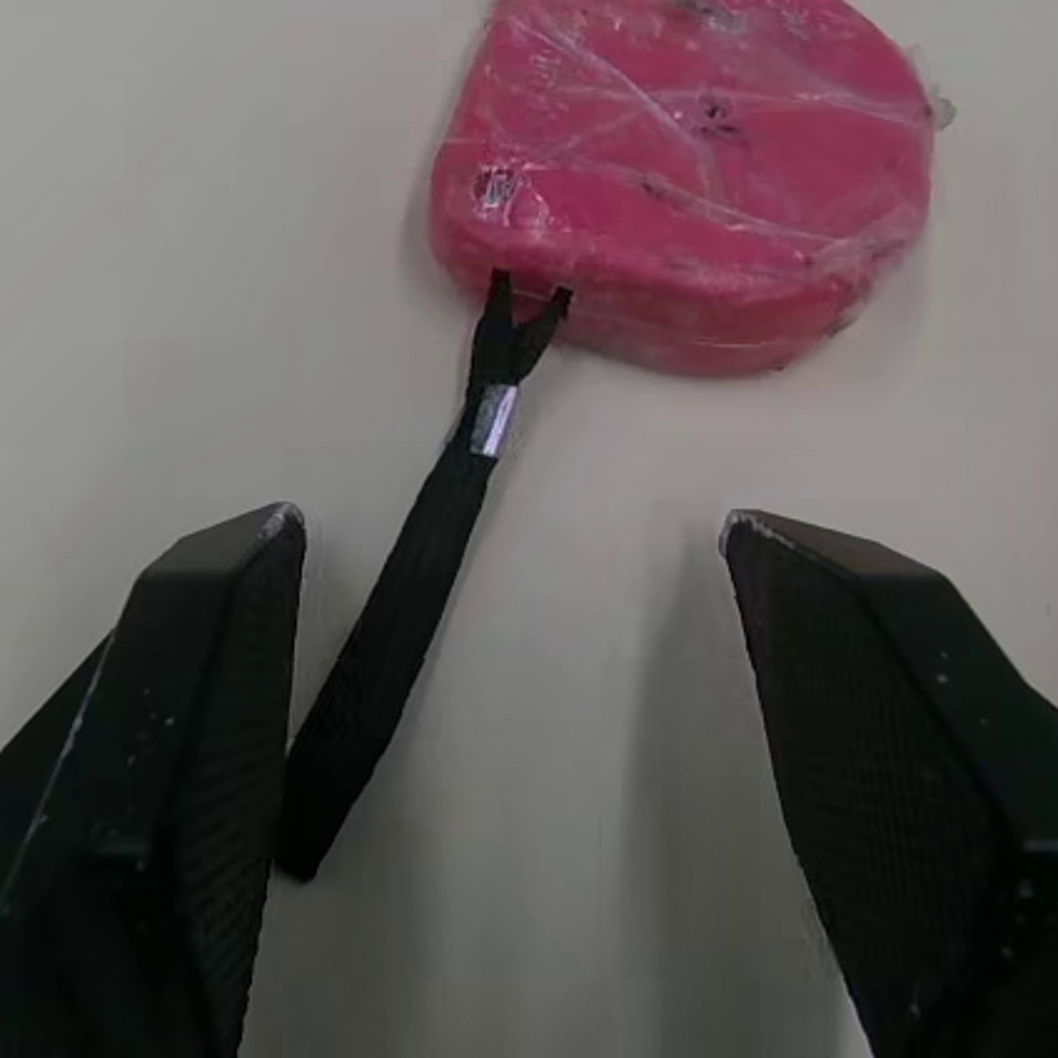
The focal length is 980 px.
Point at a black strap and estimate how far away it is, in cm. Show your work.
Location: (350, 727)
Opposite edges: (287, 871), (520, 325)
Size in pixels = sqrt((520 - 287)**2 + (871 - 325)**2) = 594 px
Real size ~ 6.5 cm
Distance = focal length * real size / size in pixels = 980 * 6.5 / 594 = 10.7 cm
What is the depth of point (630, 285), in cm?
10.8
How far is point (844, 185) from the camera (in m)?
0.12
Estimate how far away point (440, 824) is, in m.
0.10
